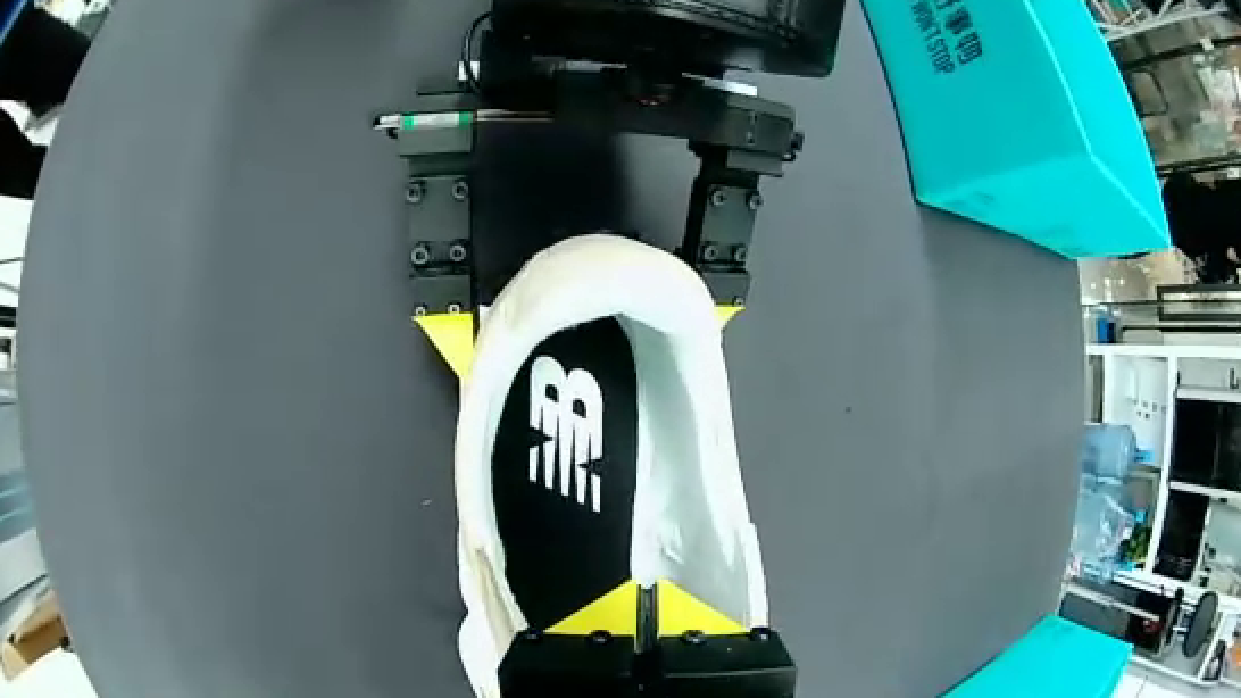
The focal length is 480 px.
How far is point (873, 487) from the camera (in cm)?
27.0
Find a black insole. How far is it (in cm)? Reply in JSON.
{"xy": [564, 455], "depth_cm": 17.3}
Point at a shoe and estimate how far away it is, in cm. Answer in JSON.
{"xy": [601, 489], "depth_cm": 18.1}
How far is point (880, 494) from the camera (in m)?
0.272
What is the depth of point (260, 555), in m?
0.167
